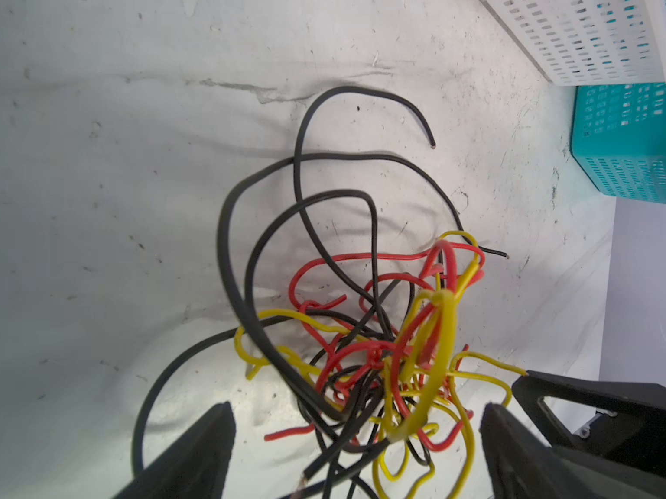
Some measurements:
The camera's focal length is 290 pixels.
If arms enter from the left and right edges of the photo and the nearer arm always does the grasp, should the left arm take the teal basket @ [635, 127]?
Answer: No
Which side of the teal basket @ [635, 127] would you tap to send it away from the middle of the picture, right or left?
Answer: Left
